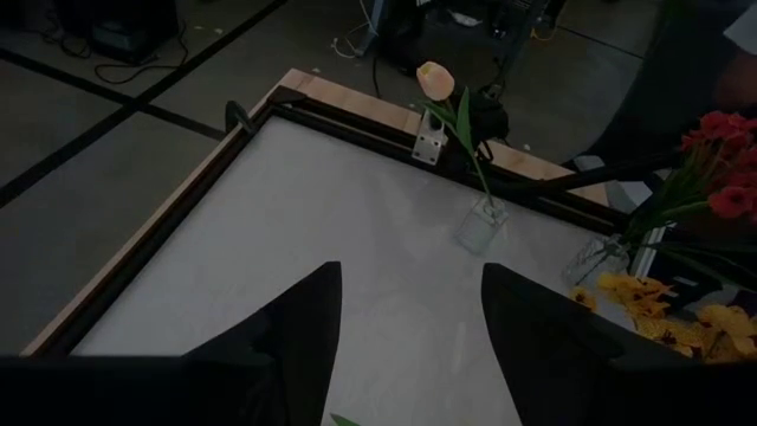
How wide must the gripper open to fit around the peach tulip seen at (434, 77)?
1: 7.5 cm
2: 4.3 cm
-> 2
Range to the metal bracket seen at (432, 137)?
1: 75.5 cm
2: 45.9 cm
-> 1
